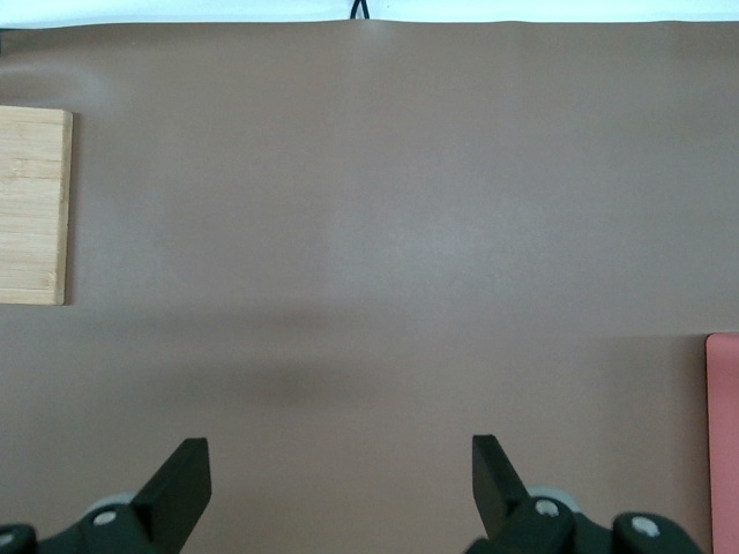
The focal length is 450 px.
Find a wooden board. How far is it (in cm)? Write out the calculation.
Location: (35, 135)
Opposite edges: (35, 109), (35, 304)
Apparent size = 304 − 109 = 195 px
True size ≈ 23.7 cm
Depth = focal length × true size / apparent size = 450 × 23.7 / 195 = 54.7 cm
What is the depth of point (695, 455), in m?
0.55
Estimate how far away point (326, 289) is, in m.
0.55
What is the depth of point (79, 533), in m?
0.10
